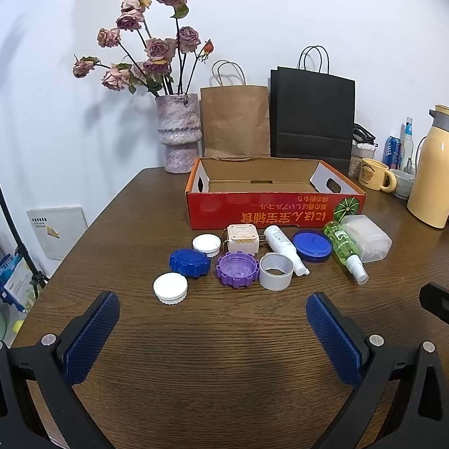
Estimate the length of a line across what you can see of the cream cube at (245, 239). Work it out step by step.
Physical size ≈ 4.3 cm
Endpoints: (227, 239), (258, 239)
Apparent size = 258 - 227 = 31 px
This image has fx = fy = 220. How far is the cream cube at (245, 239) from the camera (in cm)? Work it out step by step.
Distance = focal length * physical size / apparent size = 220 * 4.3 / 31 = 30.5 cm
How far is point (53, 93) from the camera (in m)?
0.58
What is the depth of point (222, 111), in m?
0.59
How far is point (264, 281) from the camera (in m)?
0.26
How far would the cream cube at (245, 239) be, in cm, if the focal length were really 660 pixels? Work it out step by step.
Distance = focal length * physical size / apparent size = 660 * 4.3 / 31 = 91.5 cm
